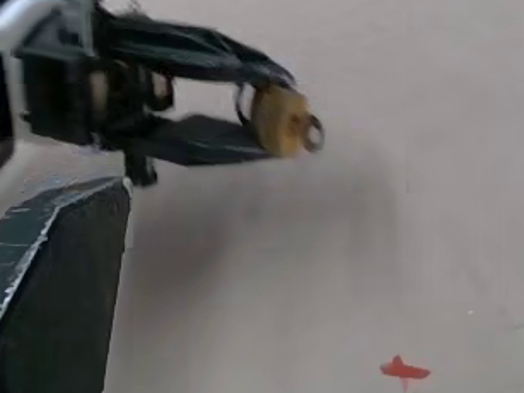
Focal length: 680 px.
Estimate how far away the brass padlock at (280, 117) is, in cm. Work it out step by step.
Physical size ≈ 2.9 cm
Endpoints: (263, 87), (301, 151)
Size in pixels = √((301 − 263)² + (151 − 87)²) = 74 px
Distance = focal length × physical size ÷ size in pixels = 680 × 2.9 ÷ 74 = 26.6 cm
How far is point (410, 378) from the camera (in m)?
0.213
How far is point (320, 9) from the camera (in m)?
0.394
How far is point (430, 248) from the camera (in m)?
0.245
